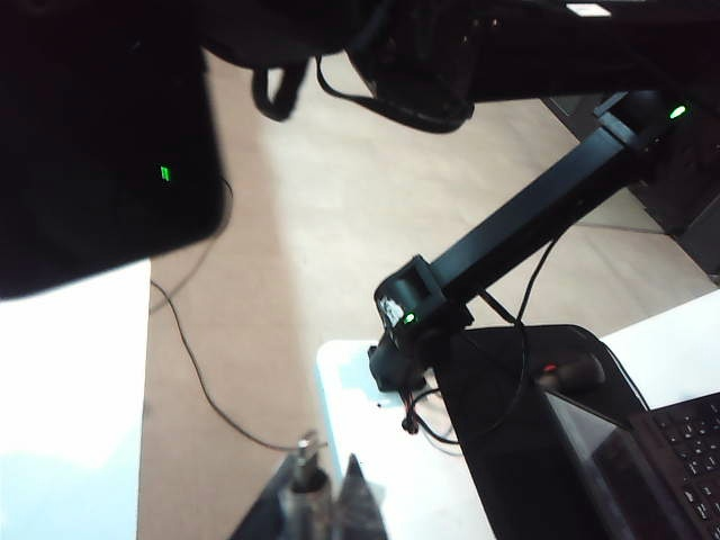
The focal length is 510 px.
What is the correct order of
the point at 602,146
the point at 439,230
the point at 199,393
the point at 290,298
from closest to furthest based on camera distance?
the point at 602,146, the point at 199,393, the point at 290,298, the point at 439,230

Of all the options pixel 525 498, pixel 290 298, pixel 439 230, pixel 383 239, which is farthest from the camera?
pixel 439 230

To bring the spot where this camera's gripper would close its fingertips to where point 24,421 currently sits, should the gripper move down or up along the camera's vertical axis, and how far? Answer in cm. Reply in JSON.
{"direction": "down", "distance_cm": 8.2}

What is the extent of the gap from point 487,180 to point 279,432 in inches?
88.73

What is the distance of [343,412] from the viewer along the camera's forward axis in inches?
20.59

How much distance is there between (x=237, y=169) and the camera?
2.256 m

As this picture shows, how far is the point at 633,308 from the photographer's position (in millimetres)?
2752

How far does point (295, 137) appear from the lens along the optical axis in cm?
266.5

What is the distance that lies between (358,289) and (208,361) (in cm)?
65.9

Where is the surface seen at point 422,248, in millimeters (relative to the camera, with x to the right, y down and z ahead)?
(242, -107, 2333)

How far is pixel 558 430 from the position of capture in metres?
0.429

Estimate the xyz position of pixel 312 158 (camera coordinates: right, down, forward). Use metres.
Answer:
(-0.290, -0.572, 2.574)

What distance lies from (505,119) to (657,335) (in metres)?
3.728

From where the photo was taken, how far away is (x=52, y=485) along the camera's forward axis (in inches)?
15.03

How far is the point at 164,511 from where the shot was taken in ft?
3.832

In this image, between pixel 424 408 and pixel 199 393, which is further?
pixel 199 393

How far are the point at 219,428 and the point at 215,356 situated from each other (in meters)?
0.229

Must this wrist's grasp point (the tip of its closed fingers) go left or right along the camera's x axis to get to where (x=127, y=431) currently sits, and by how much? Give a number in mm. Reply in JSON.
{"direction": "left", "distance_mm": 193}

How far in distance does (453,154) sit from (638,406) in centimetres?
274.5

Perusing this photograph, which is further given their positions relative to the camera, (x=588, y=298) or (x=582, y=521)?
(x=588, y=298)

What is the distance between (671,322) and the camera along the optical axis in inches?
30.47

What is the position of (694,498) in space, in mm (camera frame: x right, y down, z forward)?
(348, 244, 547)

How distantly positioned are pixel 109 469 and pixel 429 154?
289.9cm

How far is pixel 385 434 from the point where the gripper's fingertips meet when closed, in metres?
0.445

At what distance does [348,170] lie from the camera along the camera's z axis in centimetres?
260.5

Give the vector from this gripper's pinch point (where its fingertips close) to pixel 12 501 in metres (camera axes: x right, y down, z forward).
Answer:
(-0.247, 0.127, 0.270)

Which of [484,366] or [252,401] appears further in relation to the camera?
[252,401]
